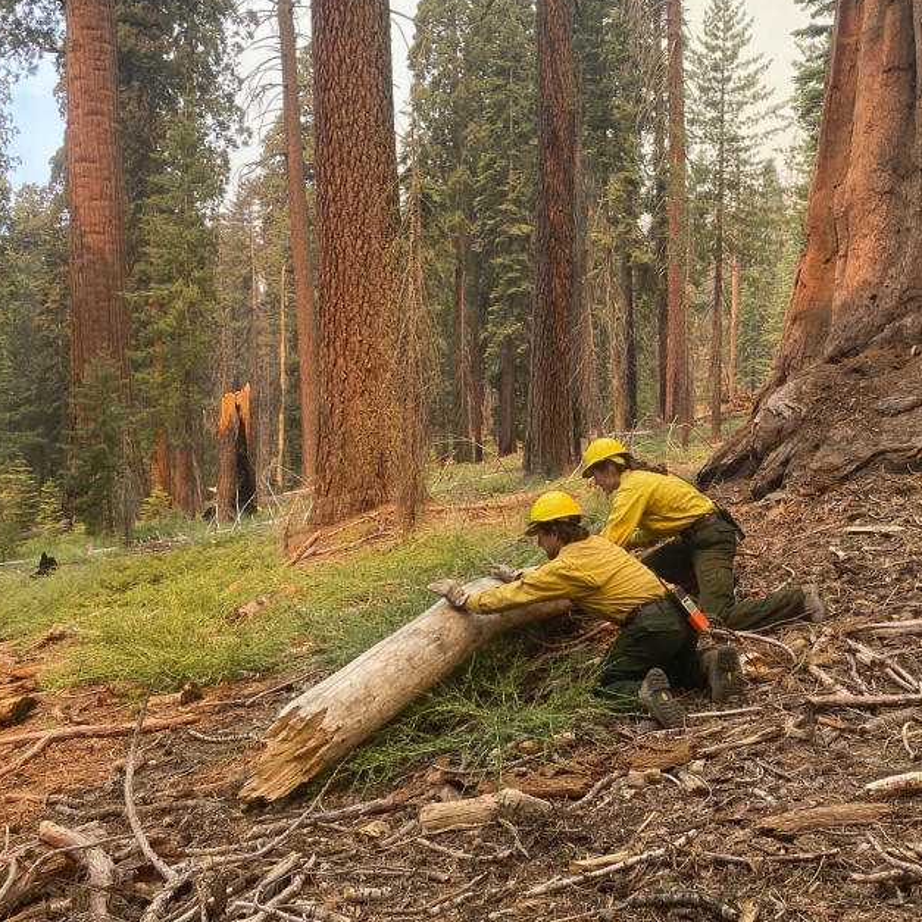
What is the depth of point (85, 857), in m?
3.045
